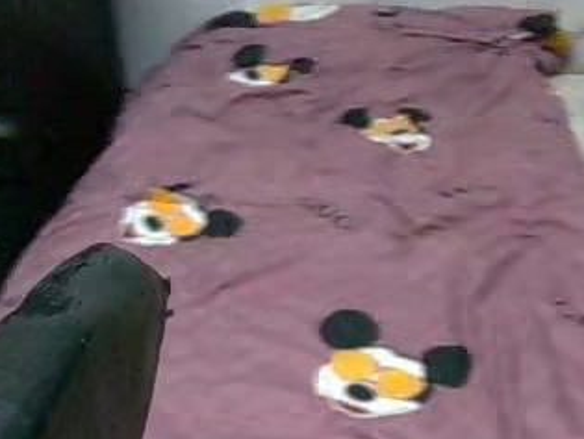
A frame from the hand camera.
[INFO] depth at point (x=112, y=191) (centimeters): 88.2
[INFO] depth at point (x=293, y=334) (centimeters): 65.9
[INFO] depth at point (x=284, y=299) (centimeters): 70.3
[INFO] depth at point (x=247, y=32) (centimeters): 120.1
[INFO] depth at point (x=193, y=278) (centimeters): 74.0
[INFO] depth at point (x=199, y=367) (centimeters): 63.0
